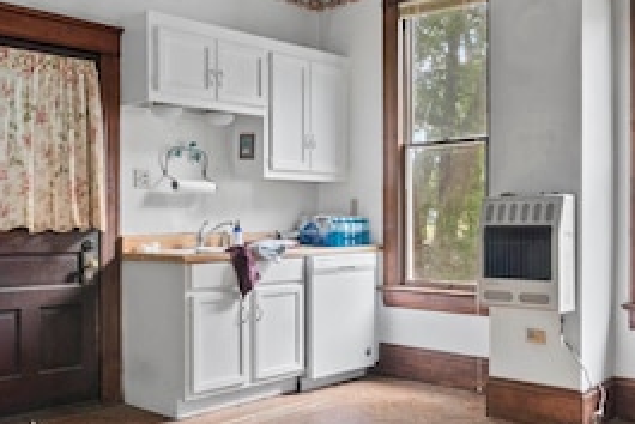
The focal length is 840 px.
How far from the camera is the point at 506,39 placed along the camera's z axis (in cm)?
517

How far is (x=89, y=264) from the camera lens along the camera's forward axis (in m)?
5.39

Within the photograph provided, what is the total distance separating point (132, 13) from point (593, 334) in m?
3.51

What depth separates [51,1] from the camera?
5.25 m

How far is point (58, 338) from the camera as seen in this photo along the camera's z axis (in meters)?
5.24

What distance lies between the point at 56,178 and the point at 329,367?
7.44ft

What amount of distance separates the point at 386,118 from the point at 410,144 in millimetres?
277

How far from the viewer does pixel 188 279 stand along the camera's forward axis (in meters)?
5.12

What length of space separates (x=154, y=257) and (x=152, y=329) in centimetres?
46

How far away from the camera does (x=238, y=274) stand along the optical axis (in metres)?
5.29

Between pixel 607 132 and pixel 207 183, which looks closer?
pixel 607 132

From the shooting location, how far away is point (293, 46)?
20.6 feet

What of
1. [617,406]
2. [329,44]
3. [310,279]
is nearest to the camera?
[617,406]

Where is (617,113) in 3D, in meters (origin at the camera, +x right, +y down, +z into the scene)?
(1.79, -0.57, 5.10)

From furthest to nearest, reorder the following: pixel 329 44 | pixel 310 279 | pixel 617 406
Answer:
1. pixel 329 44
2. pixel 310 279
3. pixel 617 406

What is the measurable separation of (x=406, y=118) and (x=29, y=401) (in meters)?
3.30

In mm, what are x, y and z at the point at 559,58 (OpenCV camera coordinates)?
(1382, -859, 4924)

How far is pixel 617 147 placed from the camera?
5090 millimetres

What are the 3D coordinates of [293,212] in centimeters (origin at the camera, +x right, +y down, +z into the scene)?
(-19, 2, 671)

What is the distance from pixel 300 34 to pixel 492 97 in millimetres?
2133

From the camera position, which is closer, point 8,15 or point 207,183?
point 8,15

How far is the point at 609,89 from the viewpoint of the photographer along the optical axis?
5078 mm

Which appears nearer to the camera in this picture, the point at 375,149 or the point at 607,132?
the point at 607,132
